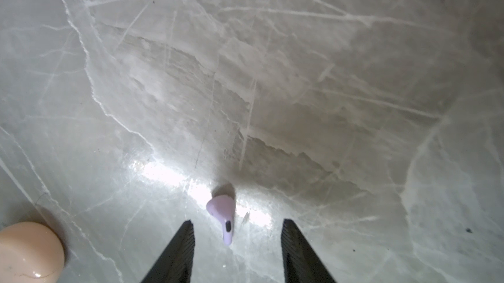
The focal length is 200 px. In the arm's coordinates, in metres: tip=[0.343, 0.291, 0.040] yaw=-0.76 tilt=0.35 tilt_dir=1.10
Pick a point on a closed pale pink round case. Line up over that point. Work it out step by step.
Closed pale pink round case: pixel (22, 257)
Spot straight below the gripper: (239, 201)
Offset right in the picture ≈ -0.137 m
Offset up in the picture ≈ -0.035 m
Picture right, in the arm's axes = (cos(yaw), sin(yaw)) = (cos(-0.76), sin(-0.76)) = (0.725, -0.689)
Picture up, in the arm's axes = (-sin(yaw), cos(yaw)) = (0.689, 0.725)
Move = offset right · picture right + offset up · picture up = -0.137 · (0.725, -0.689) + (-0.035) · (0.689, 0.725) = (-0.123, 0.069) m
Target = tip + move = (0.343, 0.291) + (-0.123, 0.069) = (0.220, 0.360) m
Distance to move = √((-0.123)² + 0.069²) = 0.141 m
Already lined up (within 0.02 m)? 0.141 ≥ 0.02, so no
